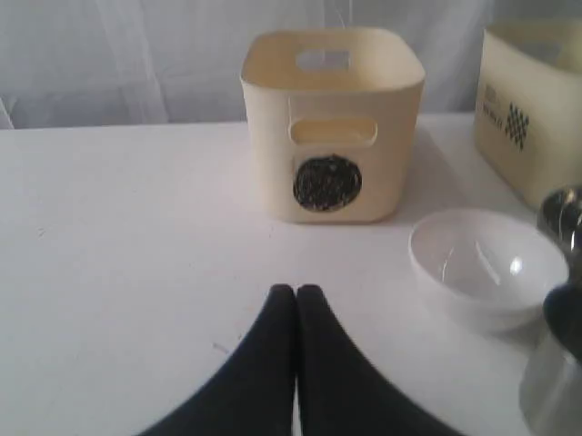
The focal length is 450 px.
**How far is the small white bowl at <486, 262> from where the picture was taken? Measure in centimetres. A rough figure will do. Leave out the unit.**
39

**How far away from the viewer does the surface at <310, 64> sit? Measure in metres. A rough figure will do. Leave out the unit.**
0.66

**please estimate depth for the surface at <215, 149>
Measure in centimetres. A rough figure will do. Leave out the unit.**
63

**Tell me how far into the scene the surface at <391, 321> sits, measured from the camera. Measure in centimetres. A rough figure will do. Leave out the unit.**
35

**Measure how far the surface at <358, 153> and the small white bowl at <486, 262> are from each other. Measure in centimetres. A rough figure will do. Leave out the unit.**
15

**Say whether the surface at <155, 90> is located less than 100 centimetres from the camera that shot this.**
yes

